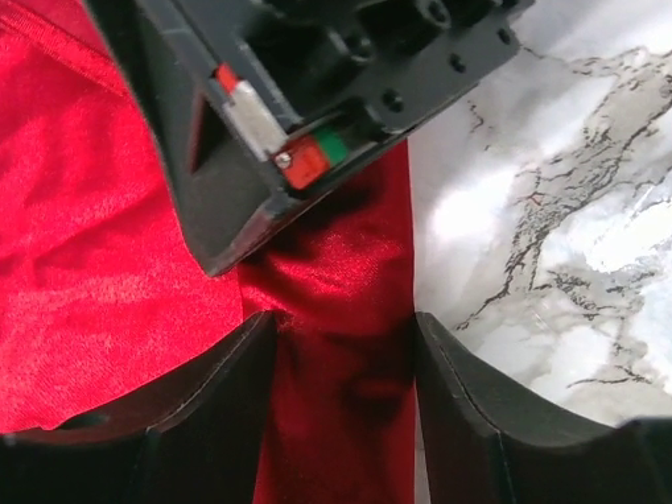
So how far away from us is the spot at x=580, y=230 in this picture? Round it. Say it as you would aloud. fourteen centimetres
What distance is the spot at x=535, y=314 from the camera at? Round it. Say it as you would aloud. fourteen centimetres
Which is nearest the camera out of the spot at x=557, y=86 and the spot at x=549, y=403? the spot at x=549, y=403
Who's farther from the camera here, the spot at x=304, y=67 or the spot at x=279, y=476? the spot at x=279, y=476
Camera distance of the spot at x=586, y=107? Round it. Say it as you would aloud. thirteen centimetres
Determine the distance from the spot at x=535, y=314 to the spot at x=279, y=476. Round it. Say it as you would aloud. nine centimetres
